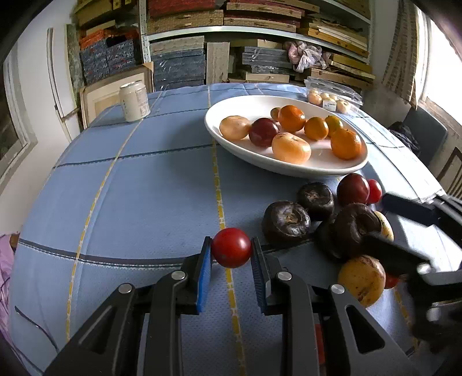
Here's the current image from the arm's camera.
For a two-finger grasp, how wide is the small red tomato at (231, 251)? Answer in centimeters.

2.6 centimeters wide.

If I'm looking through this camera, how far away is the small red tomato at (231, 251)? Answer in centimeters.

Roughly 10.8 centimeters.

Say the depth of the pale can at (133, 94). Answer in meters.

Roughly 0.292 meters from the viewpoint.

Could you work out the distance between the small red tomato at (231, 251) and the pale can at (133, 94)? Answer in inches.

Just about 14.8 inches.

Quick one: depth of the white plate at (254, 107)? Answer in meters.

It's 0.321 meters away.

